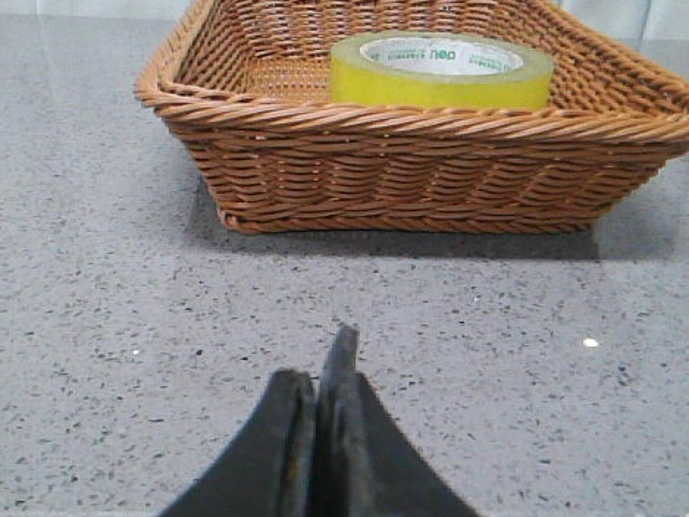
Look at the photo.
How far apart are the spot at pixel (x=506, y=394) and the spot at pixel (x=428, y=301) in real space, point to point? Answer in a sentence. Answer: A string stretched from the spot at pixel (x=506, y=394) to the spot at pixel (x=428, y=301) would measure 2.2 inches.
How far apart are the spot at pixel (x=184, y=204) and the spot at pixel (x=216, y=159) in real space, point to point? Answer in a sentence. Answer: A string stretched from the spot at pixel (x=184, y=204) to the spot at pixel (x=216, y=159) would measure 2.5 inches.
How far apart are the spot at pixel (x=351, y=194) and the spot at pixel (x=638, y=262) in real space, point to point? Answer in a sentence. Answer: A string stretched from the spot at pixel (x=351, y=194) to the spot at pixel (x=638, y=262) would measure 5.1 inches.
